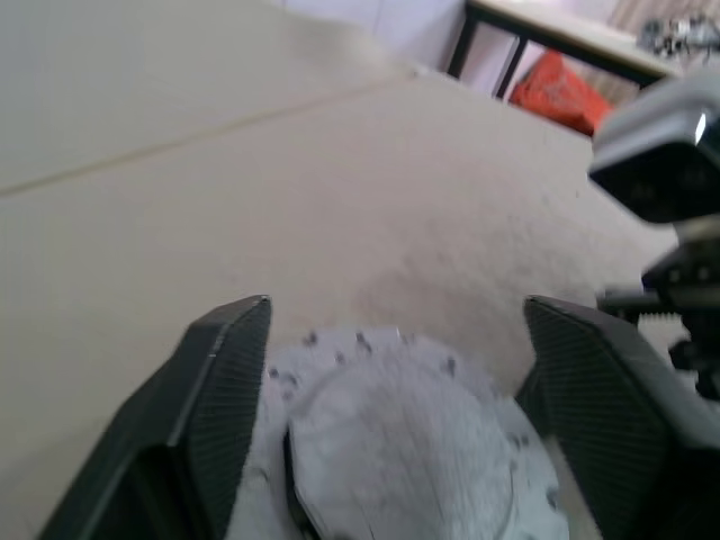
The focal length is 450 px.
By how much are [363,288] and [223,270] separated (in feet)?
0.214

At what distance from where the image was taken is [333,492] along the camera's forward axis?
91 mm

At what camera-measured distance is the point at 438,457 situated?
0.103 metres

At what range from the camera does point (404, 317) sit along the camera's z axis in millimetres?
206

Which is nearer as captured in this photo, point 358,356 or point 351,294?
point 358,356

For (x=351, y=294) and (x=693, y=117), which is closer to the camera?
(x=693, y=117)

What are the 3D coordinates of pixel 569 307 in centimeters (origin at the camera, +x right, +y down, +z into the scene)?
(4.3, 0.7, 9.2)

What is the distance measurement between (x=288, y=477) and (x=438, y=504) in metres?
0.033

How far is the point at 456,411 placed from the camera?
113mm

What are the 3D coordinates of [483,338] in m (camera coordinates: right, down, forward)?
(0.058, 0.032, 0.212)

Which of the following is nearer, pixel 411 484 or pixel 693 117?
pixel 411 484

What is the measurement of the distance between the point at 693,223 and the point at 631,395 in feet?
0.415

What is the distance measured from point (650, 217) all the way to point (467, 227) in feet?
0.446

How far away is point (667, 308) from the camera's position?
0.174m

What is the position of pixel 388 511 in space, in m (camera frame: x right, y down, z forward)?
(0.006, 0.050, 0.091)

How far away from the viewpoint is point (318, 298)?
0.643 ft

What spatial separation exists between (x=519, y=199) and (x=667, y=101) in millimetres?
208

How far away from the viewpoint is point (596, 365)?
7.2 centimetres

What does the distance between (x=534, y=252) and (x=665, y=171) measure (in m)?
0.151

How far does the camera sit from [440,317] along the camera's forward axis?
21.4 centimetres

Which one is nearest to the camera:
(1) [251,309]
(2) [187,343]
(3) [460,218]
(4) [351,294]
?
(2) [187,343]

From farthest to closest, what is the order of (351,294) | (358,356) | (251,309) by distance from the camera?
(351,294), (358,356), (251,309)

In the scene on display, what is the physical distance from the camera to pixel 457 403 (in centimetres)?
11.5
